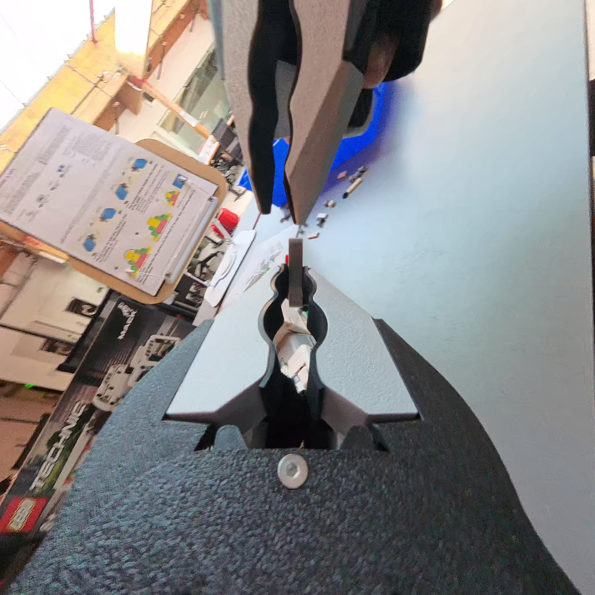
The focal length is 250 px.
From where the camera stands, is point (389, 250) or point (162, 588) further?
point (389, 250)

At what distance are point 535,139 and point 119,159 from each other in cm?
71.3

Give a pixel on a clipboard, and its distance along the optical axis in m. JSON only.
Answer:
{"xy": [106, 199], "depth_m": 0.548}

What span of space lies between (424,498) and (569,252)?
182mm

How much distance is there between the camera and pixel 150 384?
0.07 m

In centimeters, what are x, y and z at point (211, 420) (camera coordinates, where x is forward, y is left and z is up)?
(6.3, 2.2, -3.1)

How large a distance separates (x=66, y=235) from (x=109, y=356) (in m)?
0.31

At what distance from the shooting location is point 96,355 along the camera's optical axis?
41.9 cm

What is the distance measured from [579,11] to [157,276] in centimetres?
65.5

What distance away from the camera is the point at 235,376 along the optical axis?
0.07m

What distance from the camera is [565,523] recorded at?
0.11m

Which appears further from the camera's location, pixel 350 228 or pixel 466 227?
pixel 350 228

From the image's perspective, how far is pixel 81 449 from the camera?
1.284ft

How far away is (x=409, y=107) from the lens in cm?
34.6

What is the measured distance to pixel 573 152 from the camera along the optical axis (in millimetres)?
168

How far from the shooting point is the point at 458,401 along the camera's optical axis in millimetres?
67

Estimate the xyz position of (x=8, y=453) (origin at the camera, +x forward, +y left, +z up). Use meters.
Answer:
(4.627, 5.350, -2.898)

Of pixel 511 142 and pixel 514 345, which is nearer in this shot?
pixel 514 345

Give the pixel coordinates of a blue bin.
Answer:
(363,135)
